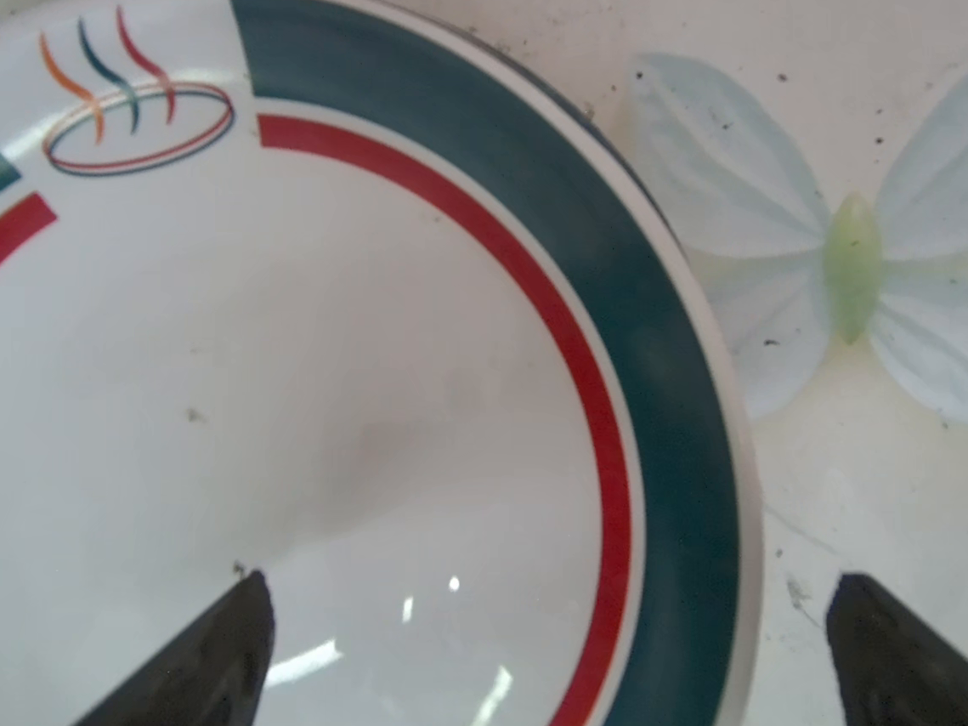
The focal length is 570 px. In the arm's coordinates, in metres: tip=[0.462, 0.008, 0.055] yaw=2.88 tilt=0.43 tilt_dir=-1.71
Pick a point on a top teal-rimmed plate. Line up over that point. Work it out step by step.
Top teal-rimmed plate: pixel (247, 360)
Going straight down, the gripper lands at: (549, 565)
Gap right in the image ≈ -0.059 m
Gap up in the image ≈ 0.036 m
Image right, in the arm's axes = (cos(yaw), sin(yaw)) = (cos(2.88), sin(2.88)) = (-0.966, 0.259)
Image up, in the arm's axes = (-sin(yaw), cos(yaw)) = (-0.259, -0.966)
Move = gap right × image right + gap up × image up = -0.059 × (-0.966, 0.259) + 0.036 × (-0.259, -0.966) = (0.048, -0.050) m
Goal = tip + move = (0.462, 0.008) + (0.048, -0.050) = (0.510, -0.042) m
Length of the move = √(0.048² + (-0.050)²) = 0.069 m
Lined up before moving (within 0.02 m)? 0.069 ≥ 0.02, so no
